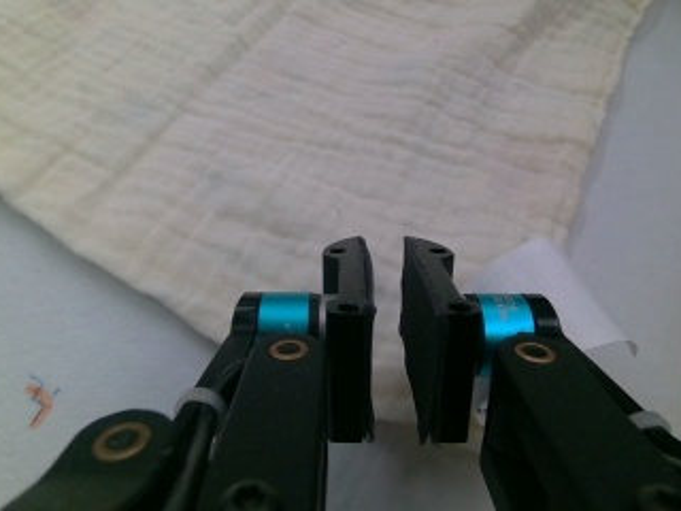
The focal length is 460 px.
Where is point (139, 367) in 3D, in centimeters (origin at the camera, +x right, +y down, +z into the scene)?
(-5.2, 2.9, 11.8)

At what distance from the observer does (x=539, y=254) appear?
114 millimetres

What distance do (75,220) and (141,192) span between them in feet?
0.069

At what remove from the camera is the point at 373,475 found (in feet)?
0.356

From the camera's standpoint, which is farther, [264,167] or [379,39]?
[379,39]

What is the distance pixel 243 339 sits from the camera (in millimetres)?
78

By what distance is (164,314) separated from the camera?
12.6 centimetres

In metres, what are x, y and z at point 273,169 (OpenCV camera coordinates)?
(-0.023, -0.029, 0.155)

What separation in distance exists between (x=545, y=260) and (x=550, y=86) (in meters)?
0.108

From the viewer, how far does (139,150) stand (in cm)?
15.6

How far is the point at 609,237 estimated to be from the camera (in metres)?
0.149

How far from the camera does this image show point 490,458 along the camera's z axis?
7.2cm

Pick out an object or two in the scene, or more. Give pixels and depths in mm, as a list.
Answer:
- small white tag (554,282): 107 mm

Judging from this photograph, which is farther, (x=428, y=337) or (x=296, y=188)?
(x=296, y=188)

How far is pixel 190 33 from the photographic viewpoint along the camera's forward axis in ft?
0.628

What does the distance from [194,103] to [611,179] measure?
0.500 ft

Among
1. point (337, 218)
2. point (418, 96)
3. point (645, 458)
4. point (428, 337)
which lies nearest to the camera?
point (645, 458)

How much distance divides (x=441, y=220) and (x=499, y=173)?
0.101 feet
